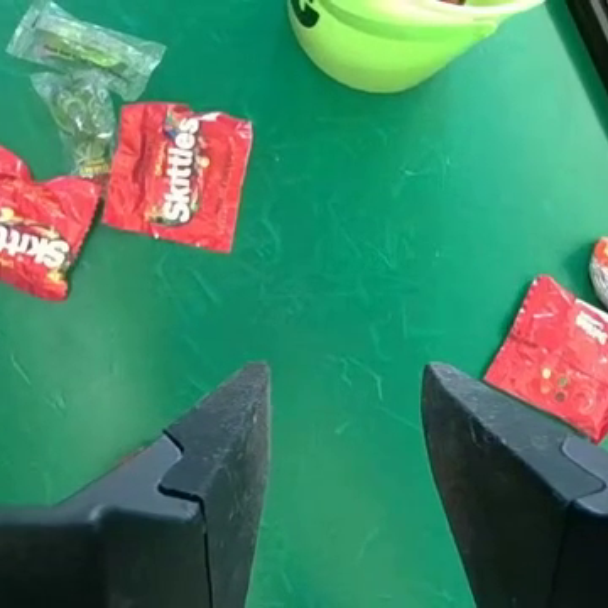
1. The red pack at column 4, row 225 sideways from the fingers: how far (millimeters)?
168 mm left.
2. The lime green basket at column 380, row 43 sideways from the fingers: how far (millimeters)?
26 mm right.
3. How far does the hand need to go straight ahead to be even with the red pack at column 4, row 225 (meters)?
0.184 m.
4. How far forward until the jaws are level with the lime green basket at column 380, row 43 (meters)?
0.204 m.
